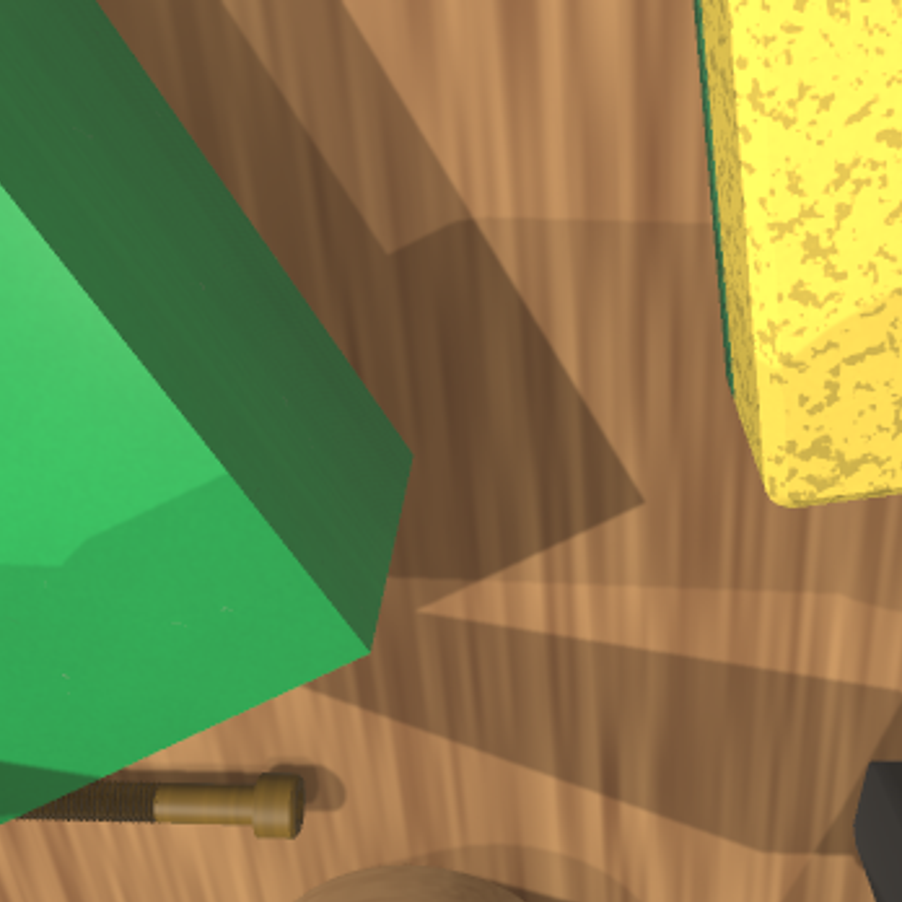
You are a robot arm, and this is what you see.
Q: Which is closer to the manipulator's fingertips, the block located at <1, 410> or pixel <283, 900>? Answer in a sentence.
A: Of the two candidates, the block located at <1, 410> and pixel <283, 900>, the one nearest the TCP is the block located at <1, 410>.
Q: What move in the plane at right angles to the fingers makes the tool tip face the bolt head-on (millimeters)? Answer in a sentence.
A: The horizontal and vertical correction to target the bolt is 32 millimeters left and 36 millimeters down.
Q: By how much, and which way, is pixel <431, 382> off to the side of the gripper (millimeters)? Answer in a sentence.
A: The left-right offset of pixel <431, 382> with respect to the end effector is 5 millimeters right.
